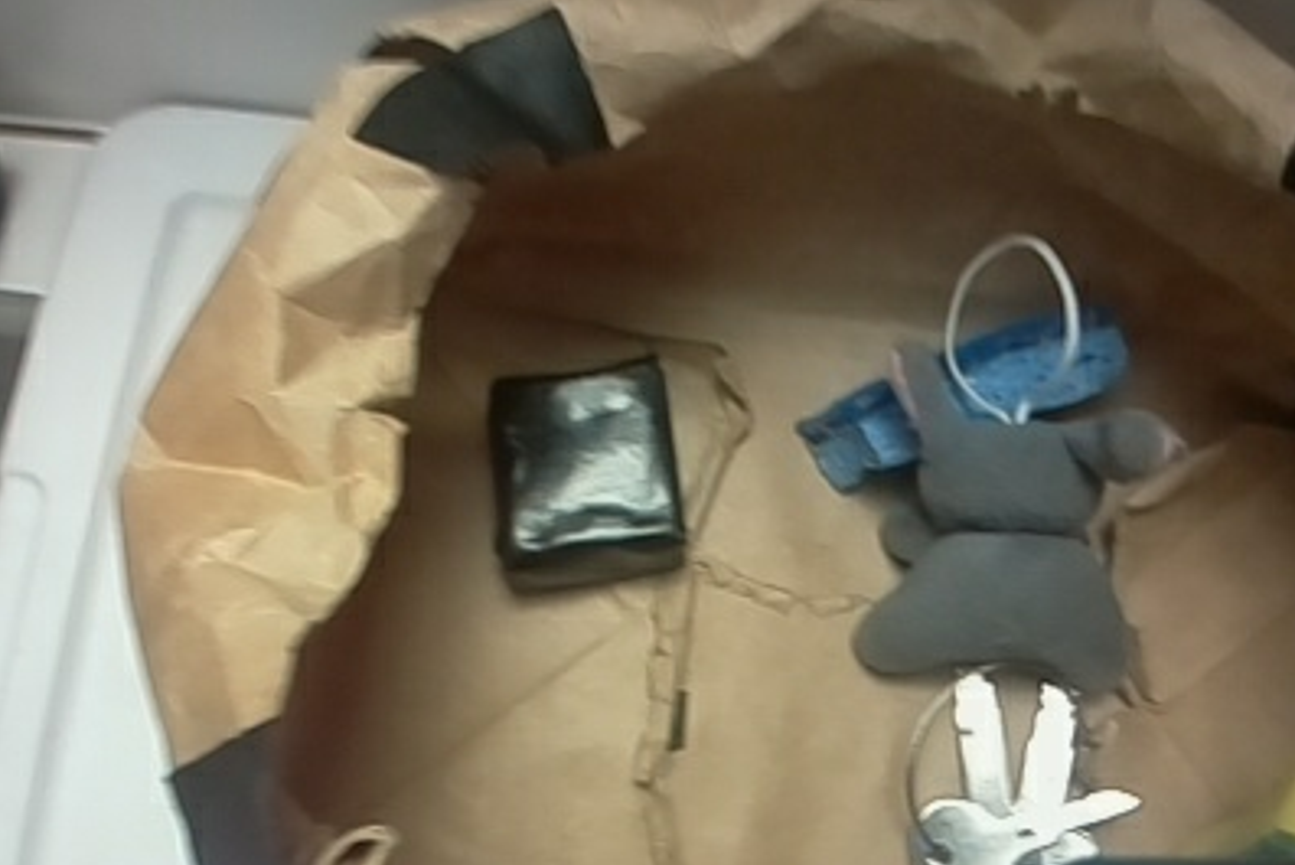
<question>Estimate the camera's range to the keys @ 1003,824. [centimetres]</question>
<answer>Approximately 25 cm</answer>
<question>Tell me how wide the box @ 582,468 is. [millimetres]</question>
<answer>Approximately 41 mm</answer>
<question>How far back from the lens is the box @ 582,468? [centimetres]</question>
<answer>Approximately 24 cm</answer>
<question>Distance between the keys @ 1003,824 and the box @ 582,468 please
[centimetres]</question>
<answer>Approximately 13 cm</answer>
